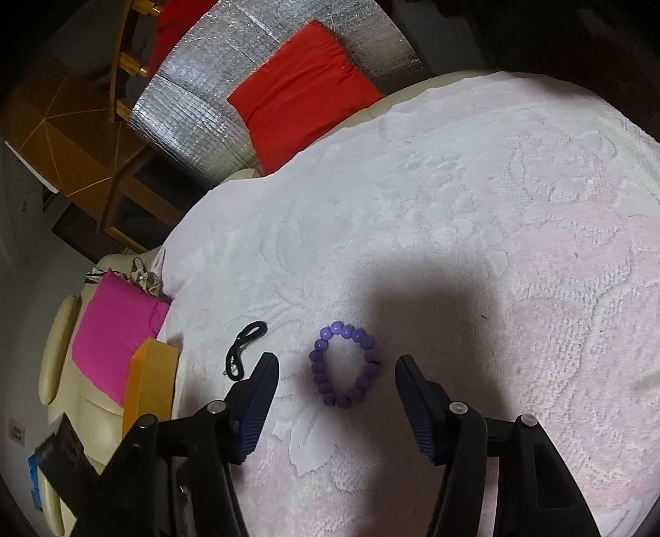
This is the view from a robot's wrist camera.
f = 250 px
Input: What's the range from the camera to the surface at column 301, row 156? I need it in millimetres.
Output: ~465 millimetres.
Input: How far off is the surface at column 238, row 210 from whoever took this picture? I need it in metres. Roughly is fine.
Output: ~0.52 metres.
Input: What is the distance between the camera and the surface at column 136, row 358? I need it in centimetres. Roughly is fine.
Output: ~44 centimetres.
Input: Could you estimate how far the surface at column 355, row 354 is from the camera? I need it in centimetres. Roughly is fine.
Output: ~17 centimetres.
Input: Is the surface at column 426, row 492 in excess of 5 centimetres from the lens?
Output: Yes.
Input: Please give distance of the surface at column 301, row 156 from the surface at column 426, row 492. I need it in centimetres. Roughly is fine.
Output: ~54 centimetres.
